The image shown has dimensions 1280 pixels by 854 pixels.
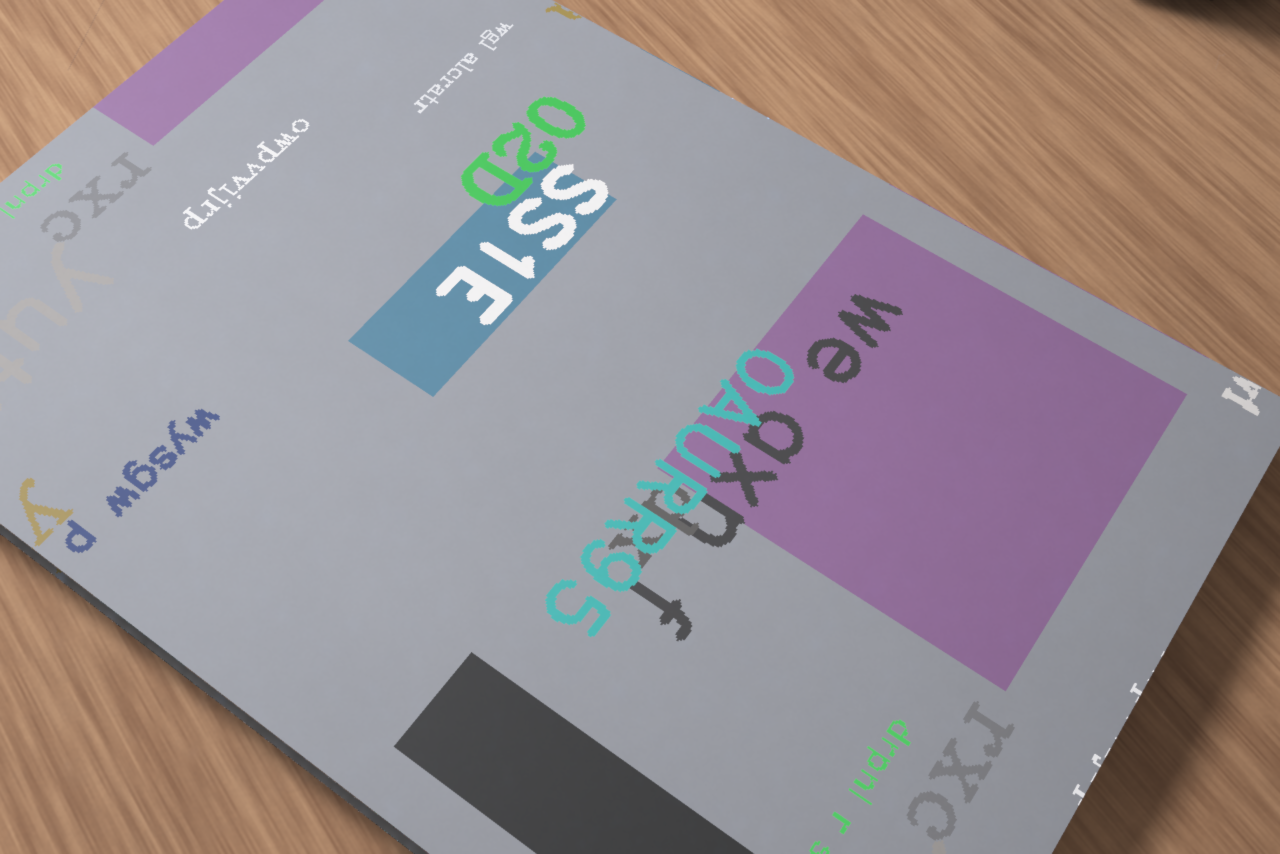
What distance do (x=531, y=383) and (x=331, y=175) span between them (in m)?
0.06

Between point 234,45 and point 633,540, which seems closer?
point 633,540

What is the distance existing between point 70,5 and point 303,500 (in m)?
0.14

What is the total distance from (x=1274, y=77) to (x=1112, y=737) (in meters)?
0.17

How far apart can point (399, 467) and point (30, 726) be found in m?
0.07

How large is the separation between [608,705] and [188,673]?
71 millimetres

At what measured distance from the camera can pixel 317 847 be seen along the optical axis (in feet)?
0.74

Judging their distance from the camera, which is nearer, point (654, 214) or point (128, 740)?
point (128, 740)

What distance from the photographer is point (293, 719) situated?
0.22m

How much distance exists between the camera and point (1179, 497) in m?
0.25

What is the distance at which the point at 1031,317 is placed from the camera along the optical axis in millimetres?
264

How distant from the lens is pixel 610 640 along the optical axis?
23.0 centimetres

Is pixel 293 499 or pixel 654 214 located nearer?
pixel 293 499

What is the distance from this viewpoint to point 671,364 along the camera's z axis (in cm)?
25.7

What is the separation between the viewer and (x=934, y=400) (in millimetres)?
254

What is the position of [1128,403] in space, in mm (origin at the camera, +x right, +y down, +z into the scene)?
(87, -4, 255)

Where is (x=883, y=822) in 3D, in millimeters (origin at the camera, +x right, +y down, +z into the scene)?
(37, 60, 217)

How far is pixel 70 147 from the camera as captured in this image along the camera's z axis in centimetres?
27.8

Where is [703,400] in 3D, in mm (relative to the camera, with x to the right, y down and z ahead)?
(11, -5, 253)

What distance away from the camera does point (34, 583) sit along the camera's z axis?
0.24m

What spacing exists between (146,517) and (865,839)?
128mm
